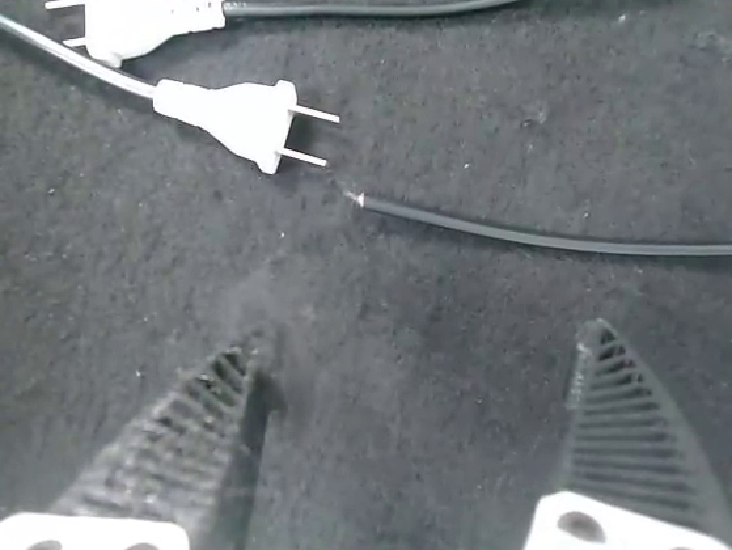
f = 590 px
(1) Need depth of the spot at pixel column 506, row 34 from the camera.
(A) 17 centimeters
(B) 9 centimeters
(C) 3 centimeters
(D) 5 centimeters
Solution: (A)
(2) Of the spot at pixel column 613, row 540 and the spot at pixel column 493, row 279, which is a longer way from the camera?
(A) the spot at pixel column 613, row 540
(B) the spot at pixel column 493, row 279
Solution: (B)
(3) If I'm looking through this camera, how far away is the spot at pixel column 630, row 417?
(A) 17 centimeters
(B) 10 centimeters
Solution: (B)
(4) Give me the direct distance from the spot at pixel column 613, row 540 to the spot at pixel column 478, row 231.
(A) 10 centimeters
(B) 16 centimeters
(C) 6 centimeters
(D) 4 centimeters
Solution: (A)
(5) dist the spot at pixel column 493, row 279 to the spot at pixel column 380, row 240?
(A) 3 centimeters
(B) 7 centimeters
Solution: (A)
